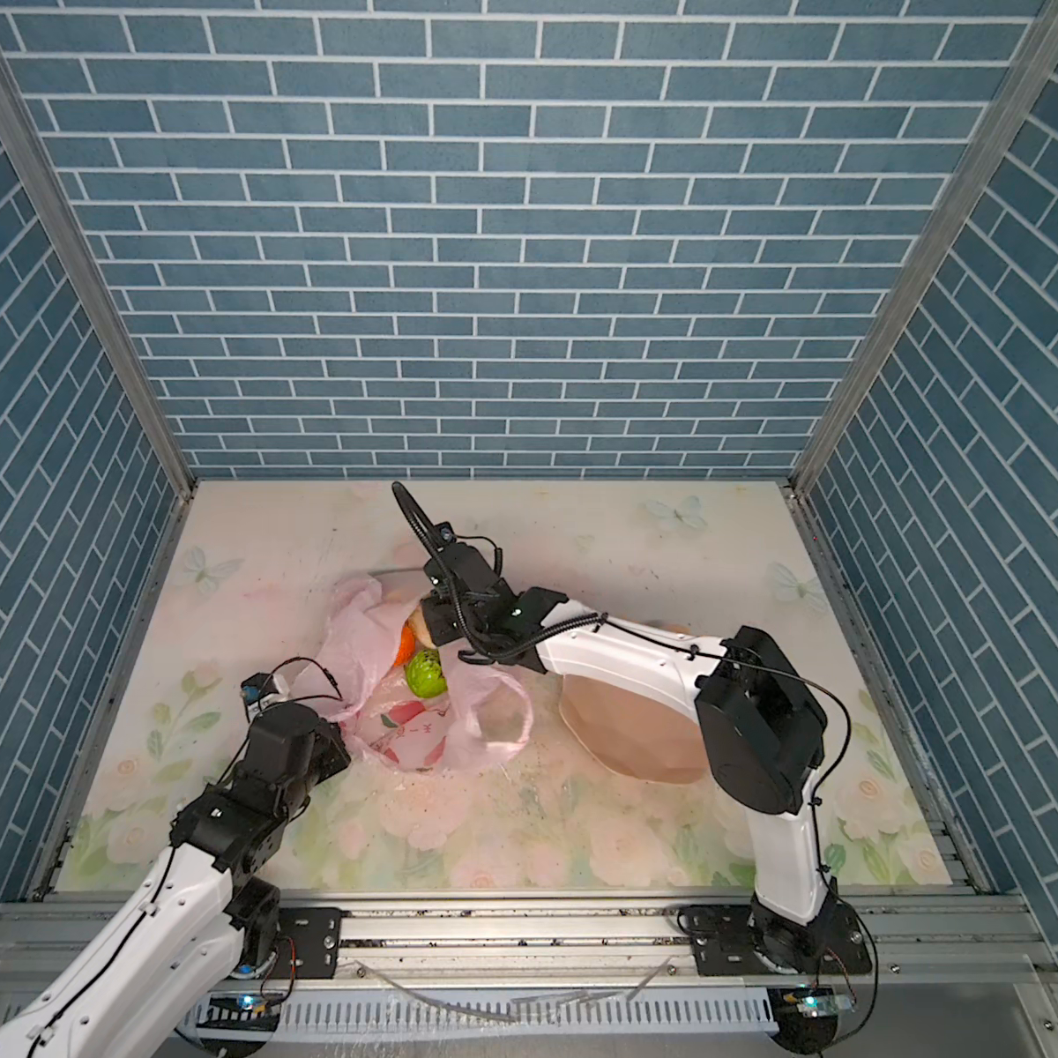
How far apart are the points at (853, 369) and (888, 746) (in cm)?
59.8
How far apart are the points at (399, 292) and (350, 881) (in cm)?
81.1
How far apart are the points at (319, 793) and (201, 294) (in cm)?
74.7
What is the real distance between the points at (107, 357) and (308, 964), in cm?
90.8
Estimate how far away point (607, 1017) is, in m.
0.712
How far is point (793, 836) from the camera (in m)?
0.563
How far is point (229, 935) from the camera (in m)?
0.620
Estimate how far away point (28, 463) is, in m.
0.833
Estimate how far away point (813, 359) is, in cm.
107.3
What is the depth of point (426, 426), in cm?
117.8
